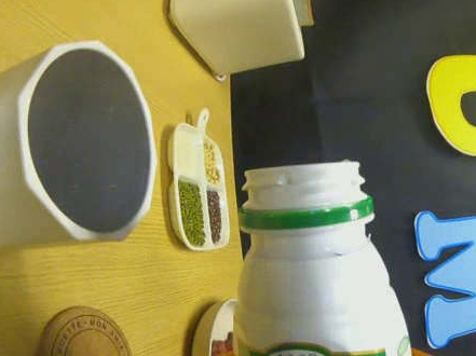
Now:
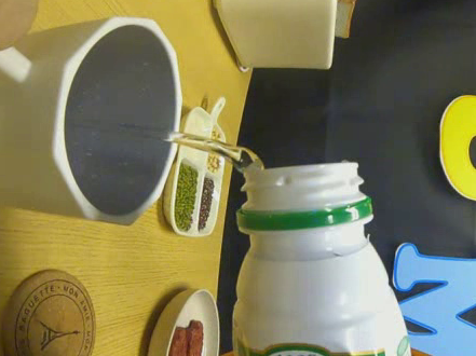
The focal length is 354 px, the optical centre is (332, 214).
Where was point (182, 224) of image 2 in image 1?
[196, 240]
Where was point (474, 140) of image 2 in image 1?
[464, 98]
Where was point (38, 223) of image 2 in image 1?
[50, 264]
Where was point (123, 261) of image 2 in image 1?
[146, 287]
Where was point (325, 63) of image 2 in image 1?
[298, 54]
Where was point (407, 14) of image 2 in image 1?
out of view
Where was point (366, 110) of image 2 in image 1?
[350, 91]
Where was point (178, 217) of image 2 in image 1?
[189, 233]
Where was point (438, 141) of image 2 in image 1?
[429, 107]
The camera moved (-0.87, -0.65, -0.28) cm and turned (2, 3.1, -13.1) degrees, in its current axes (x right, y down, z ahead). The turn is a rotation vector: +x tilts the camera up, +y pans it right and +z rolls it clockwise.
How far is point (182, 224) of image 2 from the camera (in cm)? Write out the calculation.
Match in image 1: (196, 240)
Lens distortion: too large to triangulate
Depth by eye ≈ 34.9 cm
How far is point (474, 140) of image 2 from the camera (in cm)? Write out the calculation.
Match in image 1: (464, 98)
Lens distortion: too large to triangulate
Depth by eye ≈ 71.6 cm
